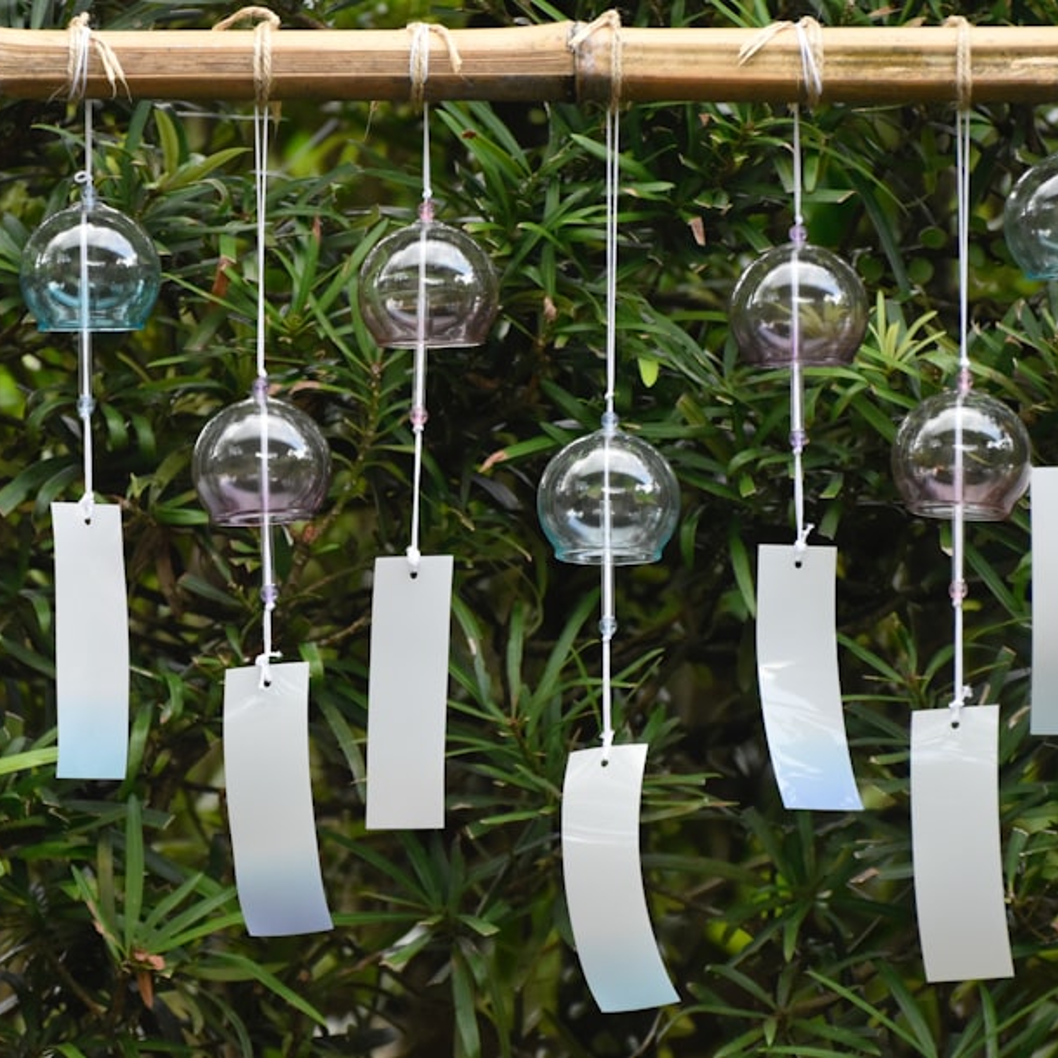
Out of pixel (218, 79) and pixel (720, 393), closest to the camera is pixel (218, 79).
From the camera's viewpoint, the farther of pixel (129, 876) and the clear glass wind chime seen at (612, 534) is pixel (129, 876).
Seen from the camera, of the blank paper tag seen at (959, 845) and pixel (438, 900) the further one is pixel (438, 900).
As the crow flies, the clear glass wind chime seen at (612, 534) to the blank paper tag seen at (959, 845) is 0.24 metres.
